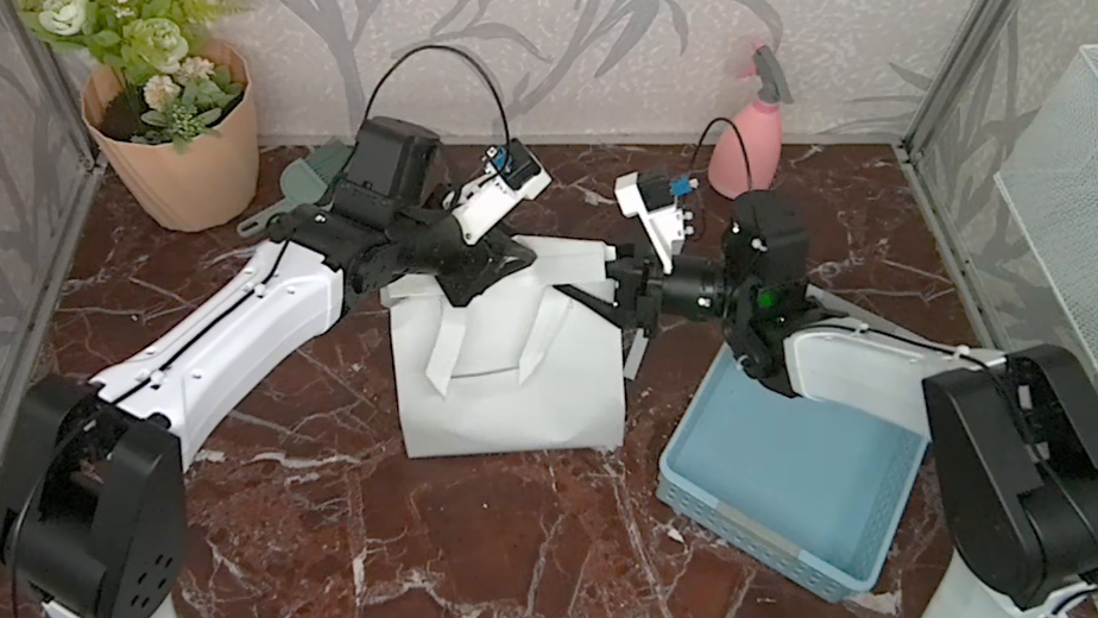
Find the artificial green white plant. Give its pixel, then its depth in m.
(144, 5), 0.960 m
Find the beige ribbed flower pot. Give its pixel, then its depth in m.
(196, 183), 1.049 m
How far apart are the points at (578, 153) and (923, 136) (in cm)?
49.5
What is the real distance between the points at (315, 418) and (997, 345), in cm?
83.6
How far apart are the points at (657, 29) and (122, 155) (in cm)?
68.0
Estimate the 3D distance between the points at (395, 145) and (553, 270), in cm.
23.5
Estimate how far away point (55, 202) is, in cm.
120.8
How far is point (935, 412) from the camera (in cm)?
52.2
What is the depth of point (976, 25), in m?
1.098
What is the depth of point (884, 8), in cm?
111.7
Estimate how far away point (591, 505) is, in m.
0.907
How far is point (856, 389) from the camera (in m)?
0.634
